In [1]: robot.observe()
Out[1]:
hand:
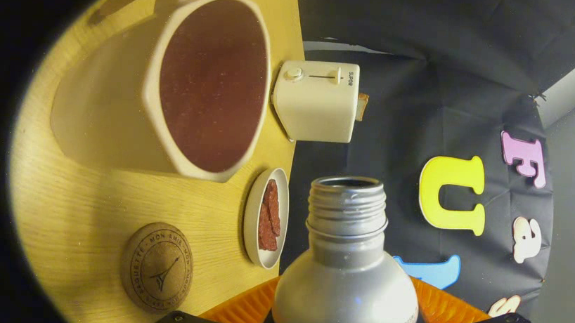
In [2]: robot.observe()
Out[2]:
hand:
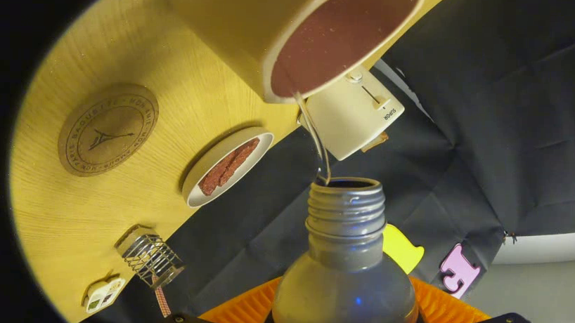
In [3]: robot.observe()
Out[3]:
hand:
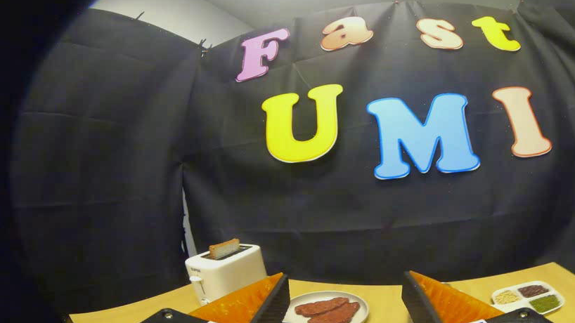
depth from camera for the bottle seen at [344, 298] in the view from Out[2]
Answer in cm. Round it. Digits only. 7
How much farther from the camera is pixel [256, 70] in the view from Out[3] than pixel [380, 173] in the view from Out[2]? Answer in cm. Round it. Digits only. 23
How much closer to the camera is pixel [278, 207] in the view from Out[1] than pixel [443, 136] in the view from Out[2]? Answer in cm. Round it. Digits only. 48
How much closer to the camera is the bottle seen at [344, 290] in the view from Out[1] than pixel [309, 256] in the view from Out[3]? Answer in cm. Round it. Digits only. 62
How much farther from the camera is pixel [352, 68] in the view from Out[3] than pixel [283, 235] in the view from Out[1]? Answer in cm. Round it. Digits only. 32
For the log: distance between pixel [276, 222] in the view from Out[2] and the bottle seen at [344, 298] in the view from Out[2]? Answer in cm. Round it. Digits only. 61
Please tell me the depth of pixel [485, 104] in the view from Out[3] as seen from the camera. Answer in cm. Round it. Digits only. 51
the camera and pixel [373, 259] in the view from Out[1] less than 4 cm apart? No.
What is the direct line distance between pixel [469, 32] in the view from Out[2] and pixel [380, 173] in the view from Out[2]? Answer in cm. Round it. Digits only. 75
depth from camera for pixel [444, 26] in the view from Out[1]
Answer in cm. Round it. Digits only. 64
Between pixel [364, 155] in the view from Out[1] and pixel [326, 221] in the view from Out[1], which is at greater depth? pixel [364, 155] in the view from Out[1]
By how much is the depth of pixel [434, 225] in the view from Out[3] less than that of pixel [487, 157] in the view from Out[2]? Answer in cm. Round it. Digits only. 26
